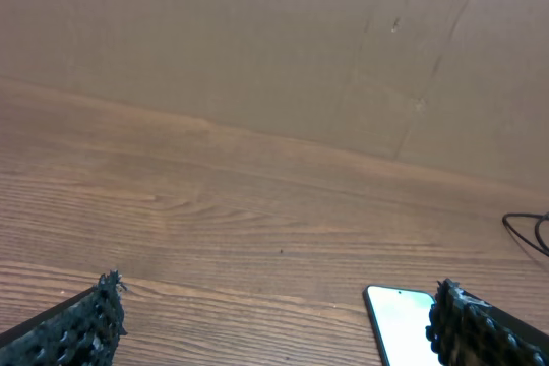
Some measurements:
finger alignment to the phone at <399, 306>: right by 0.115 m and down by 0.176 m
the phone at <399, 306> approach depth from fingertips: 0.164 m
